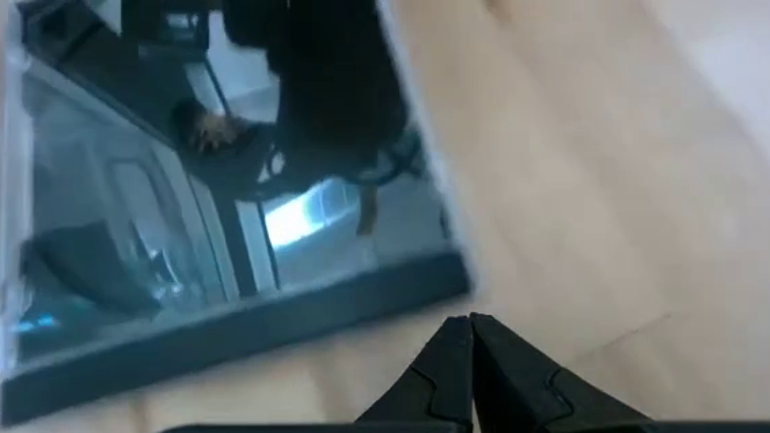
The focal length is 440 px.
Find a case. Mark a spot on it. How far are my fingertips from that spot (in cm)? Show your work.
Where the fingertips would meet: pixel (465, 326), depth ≈ 11.0 cm
Case: pixel (226, 212), depth ≈ 12.7 cm
Forward = object depth − fingertip depth = 12.7 − 11.0 = 1.7 cm
Right of the fingertips ≈ -6.7 cm
Down from the fingertips ≈ -3.0 cm
Straight-line distance = √(forward² + right² + down²) = √(1.7² + (-6.7)² + (-3.0)²) = 7.5 cm
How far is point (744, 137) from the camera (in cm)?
12.5
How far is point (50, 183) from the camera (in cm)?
13.3
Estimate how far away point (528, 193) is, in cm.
12.6
